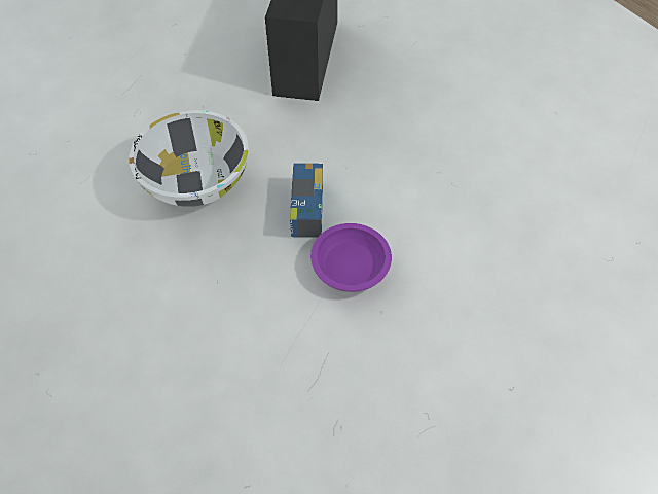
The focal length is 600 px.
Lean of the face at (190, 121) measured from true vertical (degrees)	16
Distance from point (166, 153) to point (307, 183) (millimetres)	133
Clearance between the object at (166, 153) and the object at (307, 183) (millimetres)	37
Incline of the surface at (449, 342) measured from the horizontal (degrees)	0
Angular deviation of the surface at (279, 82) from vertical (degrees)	0
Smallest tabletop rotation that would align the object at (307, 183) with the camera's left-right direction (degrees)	89
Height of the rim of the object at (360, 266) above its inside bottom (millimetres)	10
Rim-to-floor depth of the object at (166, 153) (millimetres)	30
